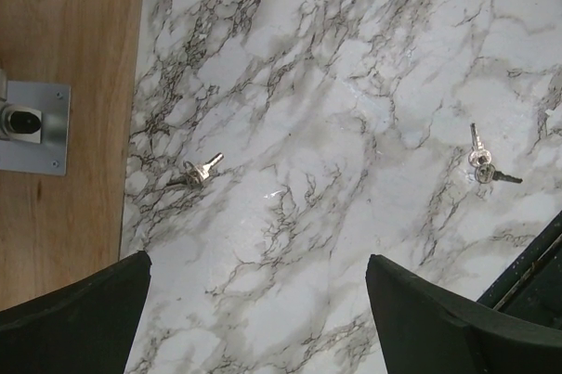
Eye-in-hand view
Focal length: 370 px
L/R offset from the jaws to the key at (486, 174): right by 220 millimeters
gap fingertips the wooden board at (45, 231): 363 millimeters
forward distance from the jaw tips along the approach axis to the key at (486, 174): 184 millimeters
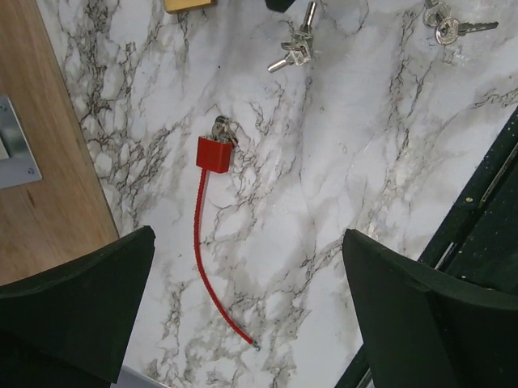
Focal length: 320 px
L/R offset from the jaws to the wooden board at (57, 220): left by 249 millimeters
gap fingertips the small silver key at (450, 28): 251 millimeters
forward distance from the jaw tips along the approach axis to the wooden board at (57, 220): 149 millimeters
